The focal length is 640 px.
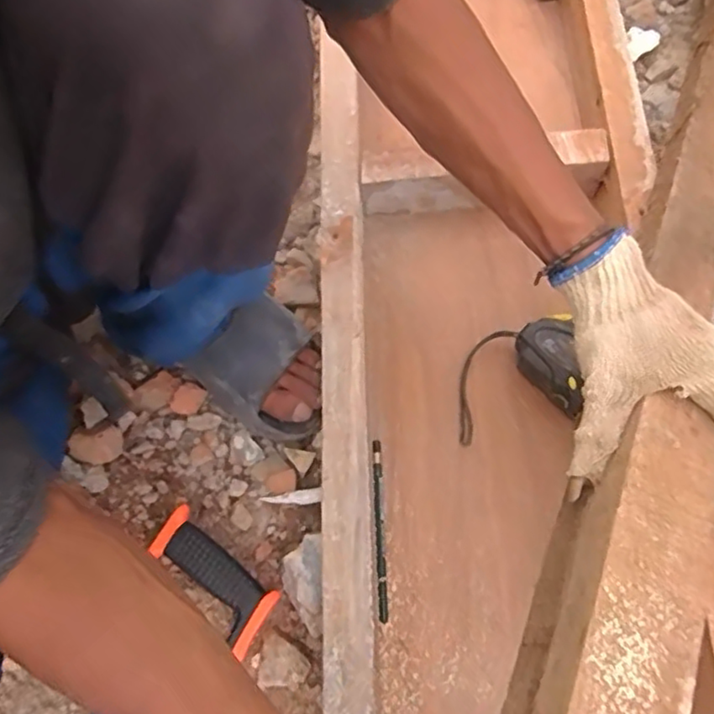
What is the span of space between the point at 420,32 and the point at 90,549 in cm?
33.3

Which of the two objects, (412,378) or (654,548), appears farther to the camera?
(412,378)

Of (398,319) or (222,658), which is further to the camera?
(398,319)

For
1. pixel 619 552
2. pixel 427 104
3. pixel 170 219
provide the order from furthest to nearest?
1. pixel 427 104
2. pixel 619 552
3. pixel 170 219

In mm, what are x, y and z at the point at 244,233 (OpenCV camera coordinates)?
(-59, -65, 334)

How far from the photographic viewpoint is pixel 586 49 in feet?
2.07

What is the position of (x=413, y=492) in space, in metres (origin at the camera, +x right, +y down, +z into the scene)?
(0.048, 0.116, 0.541)

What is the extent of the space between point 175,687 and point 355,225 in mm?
404

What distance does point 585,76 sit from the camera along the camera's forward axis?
0.63 m

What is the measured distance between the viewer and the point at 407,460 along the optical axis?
1.811ft

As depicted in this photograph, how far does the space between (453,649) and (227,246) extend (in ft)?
1.18

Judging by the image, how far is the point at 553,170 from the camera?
0.39 metres

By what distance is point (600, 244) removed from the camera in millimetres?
391

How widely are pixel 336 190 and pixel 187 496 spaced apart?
1.054ft

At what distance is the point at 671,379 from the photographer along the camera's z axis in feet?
1.22

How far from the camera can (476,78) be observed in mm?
367

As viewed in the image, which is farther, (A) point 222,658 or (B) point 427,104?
(B) point 427,104

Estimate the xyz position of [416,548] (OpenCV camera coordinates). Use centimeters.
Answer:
(4.9, 15.8, 52.5)

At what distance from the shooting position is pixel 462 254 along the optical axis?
0.62m

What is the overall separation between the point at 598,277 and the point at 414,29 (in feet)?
0.60

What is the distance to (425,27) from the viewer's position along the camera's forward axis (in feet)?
1.18

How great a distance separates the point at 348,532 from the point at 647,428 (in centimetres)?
23.2

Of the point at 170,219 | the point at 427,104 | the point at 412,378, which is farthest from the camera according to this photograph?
the point at 412,378
